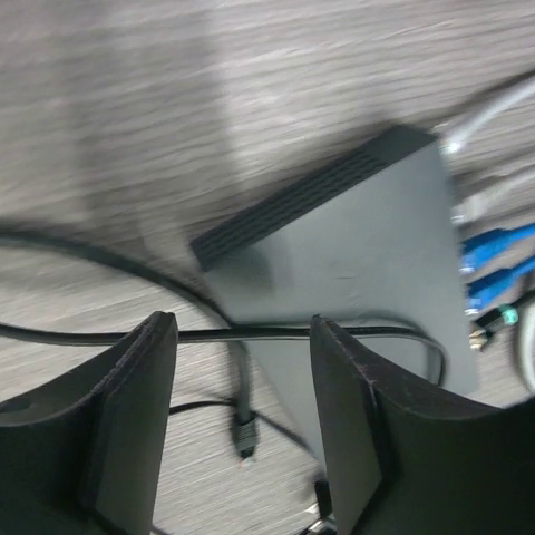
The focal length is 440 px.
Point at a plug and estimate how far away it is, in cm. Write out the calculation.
Pixel: (482, 247)
Edge pixels: (477, 235), (491, 260)
Apparent size = sqrt((491 - 477)^2 + (260 - 235)^2) = 29 px
Real size ≈ 1.4 cm
Distance from the camera = focal length * real size / apparent size = 440 * 1.4 / 29 = 21.2 cm
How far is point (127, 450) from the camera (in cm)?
9.0
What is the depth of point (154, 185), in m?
0.155
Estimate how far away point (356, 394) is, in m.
0.088
